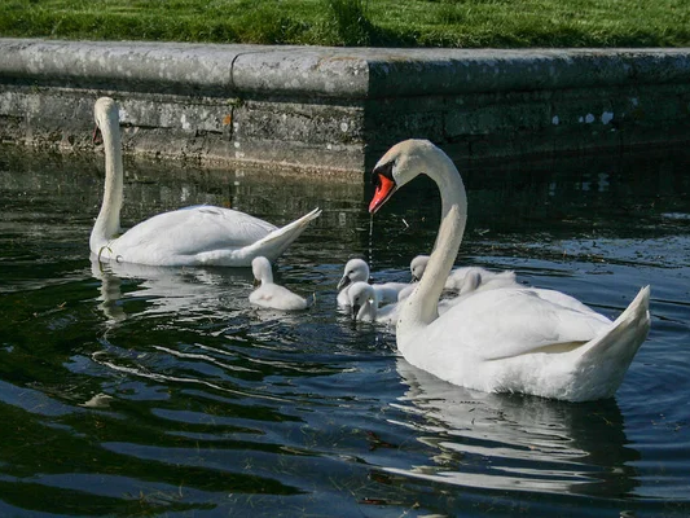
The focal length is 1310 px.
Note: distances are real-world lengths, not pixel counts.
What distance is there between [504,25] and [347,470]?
9.33 m

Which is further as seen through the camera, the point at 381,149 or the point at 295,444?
the point at 381,149

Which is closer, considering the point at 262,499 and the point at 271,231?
the point at 262,499

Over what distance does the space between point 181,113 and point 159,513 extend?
779 centimetres

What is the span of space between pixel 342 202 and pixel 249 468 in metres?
5.40

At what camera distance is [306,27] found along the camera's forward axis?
1220cm

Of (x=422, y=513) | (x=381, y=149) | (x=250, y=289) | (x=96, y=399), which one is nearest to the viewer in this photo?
(x=422, y=513)

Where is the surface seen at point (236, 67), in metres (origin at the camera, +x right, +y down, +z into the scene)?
(-0.88, -1.55, 10.62)

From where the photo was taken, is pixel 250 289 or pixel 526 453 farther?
pixel 250 289

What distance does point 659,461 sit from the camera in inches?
172

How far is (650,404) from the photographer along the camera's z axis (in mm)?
5043

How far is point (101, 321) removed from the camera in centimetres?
625

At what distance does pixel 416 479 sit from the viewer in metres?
4.15

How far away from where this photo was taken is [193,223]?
7.79 m

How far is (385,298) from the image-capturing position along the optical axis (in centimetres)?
682

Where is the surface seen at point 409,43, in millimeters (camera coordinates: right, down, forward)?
(600, -1998, 12115)

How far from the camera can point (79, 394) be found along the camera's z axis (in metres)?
5.02

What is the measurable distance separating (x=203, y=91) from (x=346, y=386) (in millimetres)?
6306

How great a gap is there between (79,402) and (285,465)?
106 cm

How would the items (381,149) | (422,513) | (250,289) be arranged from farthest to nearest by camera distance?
1. (381,149)
2. (250,289)
3. (422,513)

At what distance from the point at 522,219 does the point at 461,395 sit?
4024mm

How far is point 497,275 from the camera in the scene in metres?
6.68

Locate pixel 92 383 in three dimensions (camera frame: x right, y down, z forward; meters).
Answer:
(-1.00, 0.49, 5.16)
